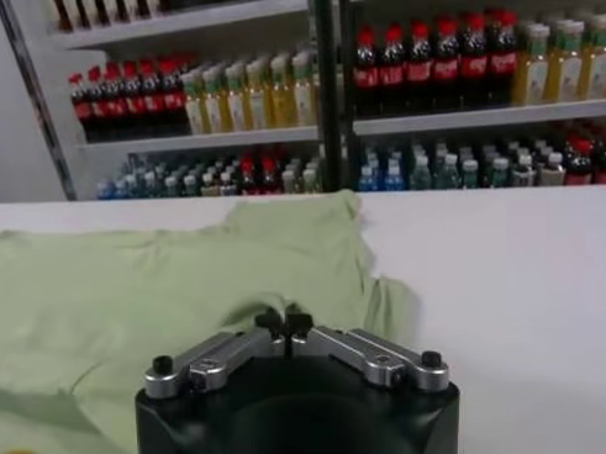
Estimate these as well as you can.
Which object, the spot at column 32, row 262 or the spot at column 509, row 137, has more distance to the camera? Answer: the spot at column 509, row 137
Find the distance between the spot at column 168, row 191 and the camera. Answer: 1458 mm
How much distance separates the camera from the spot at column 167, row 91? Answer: 1317 mm
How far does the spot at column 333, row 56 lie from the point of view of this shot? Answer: 1097 mm
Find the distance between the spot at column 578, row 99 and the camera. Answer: 1156 mm
